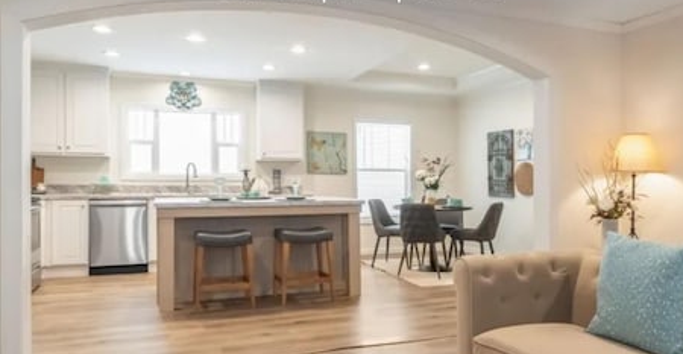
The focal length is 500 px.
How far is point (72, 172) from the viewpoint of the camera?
20.8 ft

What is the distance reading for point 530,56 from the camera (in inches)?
154

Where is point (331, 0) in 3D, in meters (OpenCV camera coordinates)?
(-0.06, -1.19, 3.41)

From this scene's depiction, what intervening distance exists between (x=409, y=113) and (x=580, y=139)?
393 cm

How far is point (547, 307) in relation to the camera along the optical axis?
7.77ft

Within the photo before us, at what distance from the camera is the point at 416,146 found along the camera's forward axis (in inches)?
308

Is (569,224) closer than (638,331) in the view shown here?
No

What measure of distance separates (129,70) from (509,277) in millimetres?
5652

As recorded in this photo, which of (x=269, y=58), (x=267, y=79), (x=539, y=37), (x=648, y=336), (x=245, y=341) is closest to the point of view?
(x=648, y=336)

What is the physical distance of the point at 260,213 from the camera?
4.45 metres

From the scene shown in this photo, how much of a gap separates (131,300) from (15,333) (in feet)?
6.35

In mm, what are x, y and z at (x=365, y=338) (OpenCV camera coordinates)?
(165, 1116, 3395)

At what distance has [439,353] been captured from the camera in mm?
3069

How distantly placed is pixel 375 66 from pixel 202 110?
2.53 metres

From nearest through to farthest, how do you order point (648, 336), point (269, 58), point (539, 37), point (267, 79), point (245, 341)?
point (648, 336) < point (245, 341) < point (539, 37) < point (269, 58) < point (267, 79)

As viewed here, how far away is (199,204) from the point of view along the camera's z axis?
423 centimetres

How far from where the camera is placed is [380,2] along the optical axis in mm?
3529

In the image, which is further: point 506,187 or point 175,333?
point 506,187

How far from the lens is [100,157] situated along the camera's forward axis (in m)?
6.35

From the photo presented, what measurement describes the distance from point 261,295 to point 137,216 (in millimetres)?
2290

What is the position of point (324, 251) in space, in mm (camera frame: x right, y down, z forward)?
(-160, 700, 4642)

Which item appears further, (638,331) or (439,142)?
(439,142)

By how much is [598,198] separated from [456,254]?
2913mm
